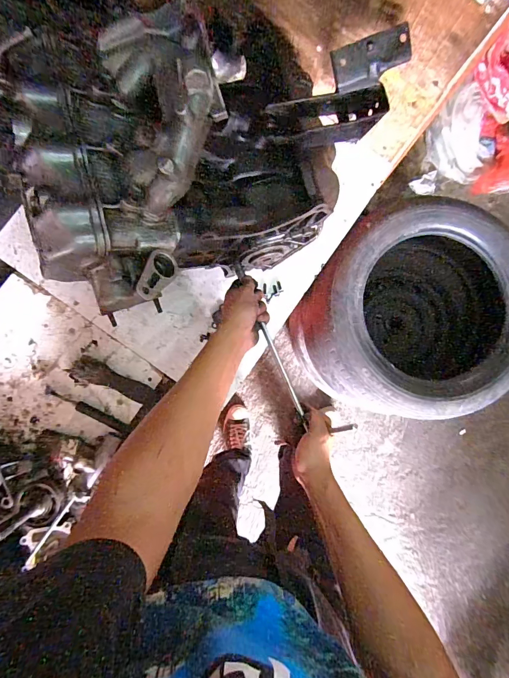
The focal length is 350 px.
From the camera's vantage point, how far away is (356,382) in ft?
2.867

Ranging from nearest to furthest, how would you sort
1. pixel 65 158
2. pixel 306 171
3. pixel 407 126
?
1. pixel 65 158
2. pixel 306 171
3. pixel 407 126

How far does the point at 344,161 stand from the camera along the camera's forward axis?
73.0 cm

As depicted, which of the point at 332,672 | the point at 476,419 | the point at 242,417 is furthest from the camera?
the point at 476,419

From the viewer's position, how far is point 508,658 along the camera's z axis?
51.38 inches

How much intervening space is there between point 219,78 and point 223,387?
0.429 metres

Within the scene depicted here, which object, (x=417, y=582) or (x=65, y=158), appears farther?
(x=417, y=582)

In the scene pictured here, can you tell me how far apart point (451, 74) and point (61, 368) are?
81.9 cm

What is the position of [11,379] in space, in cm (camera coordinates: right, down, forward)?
(-46.9, 7.9, 68.1)

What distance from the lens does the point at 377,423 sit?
1367 mm

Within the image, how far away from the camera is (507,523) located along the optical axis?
139.3 centimetres

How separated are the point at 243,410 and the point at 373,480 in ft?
1.894

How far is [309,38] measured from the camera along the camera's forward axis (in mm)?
619

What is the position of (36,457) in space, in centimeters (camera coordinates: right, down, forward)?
(-41.4, 22.6, 66.8)

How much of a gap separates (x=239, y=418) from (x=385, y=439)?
0.575 metres

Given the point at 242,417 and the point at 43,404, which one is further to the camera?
the point at 242,417

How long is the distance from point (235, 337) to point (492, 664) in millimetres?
1725

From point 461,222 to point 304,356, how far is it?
0.588 metres

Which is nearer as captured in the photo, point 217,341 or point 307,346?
point 217,341

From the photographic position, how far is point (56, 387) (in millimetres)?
687

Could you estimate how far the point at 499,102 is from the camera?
119.3 centimetres

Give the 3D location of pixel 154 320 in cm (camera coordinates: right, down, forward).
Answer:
(-20.0, -3.6, 70.4)

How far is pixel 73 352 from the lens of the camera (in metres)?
0.693
